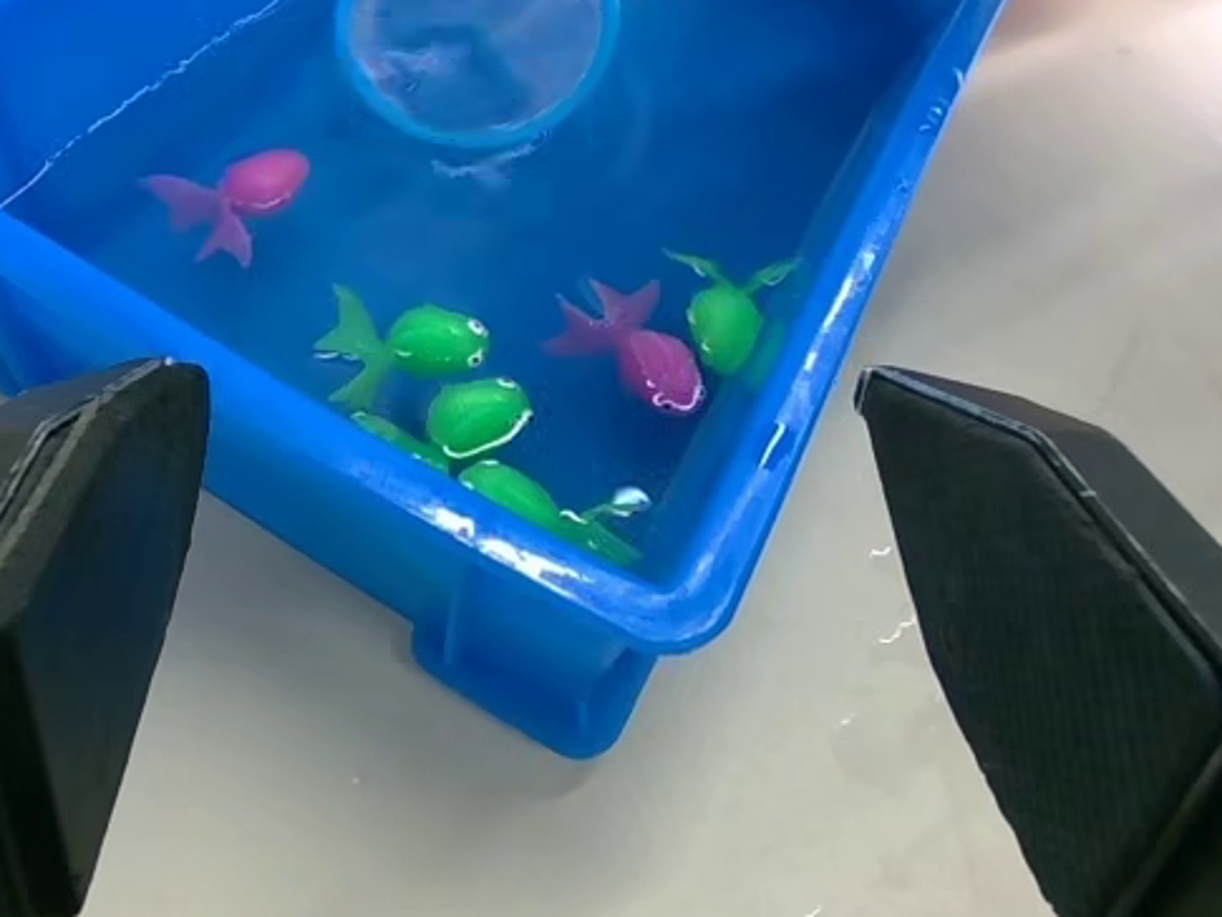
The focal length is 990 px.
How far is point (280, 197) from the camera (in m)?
0.24
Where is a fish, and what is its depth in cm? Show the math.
Position in the image: (439, 341)
Edges: (319, 342), (467, 372)
Size in the image = sqrt((467 - 319)**2 + (372 - 342)**2) = 151 px
Real size ~ 3.5 cm
Depth = focal length * real size / size in the image = 990 * 3.5 / 151 = 22.9 cm
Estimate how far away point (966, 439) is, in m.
0.08
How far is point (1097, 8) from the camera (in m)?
0.38
